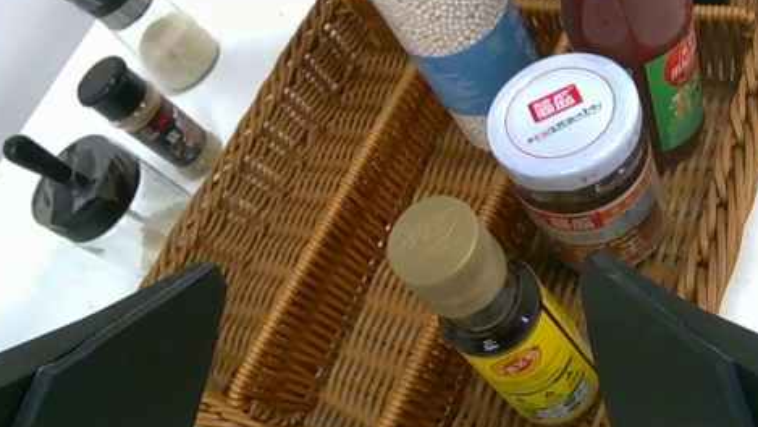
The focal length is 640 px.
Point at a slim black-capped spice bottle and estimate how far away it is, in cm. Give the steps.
Position in the image: (112, 88)
Opposite edges: (136, 136), (166, 98)
Size in the image = sqrt((166 - 136)**2 + (136 - 98)**2) = 48 px
True size ~ 3.4 cm
Depth = focal length * true size / size in the image = 640 * 3.4 / 48 = 45.3 cm
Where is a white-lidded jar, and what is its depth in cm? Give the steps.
Position in the image: (568, 136)
Opposite edges: (512, 181), (649, 147)
Size in the image = sqrt((649 - 512)**2 + (181 - 147)**2) = 141 px
True size ~ 5.6 cm
Depth = focal length * true size / size in the image = 640 * 5.6 / 141 = 25.4 cm
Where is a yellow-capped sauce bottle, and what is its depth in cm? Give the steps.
Position in the image: (500, 314)
Opposite edges: (457, 349), (536, 275)
Size in the image = sqrt((536 - 457)**2 + (349 - 275)**2) = 108 px
True size ~ 3.6 cm
Depth = focal length * true size / size in the image = 640 * 3.6 / 108 = 21.3 cm
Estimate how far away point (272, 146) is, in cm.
41.4
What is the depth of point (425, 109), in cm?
38.2
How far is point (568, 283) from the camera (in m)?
0.319
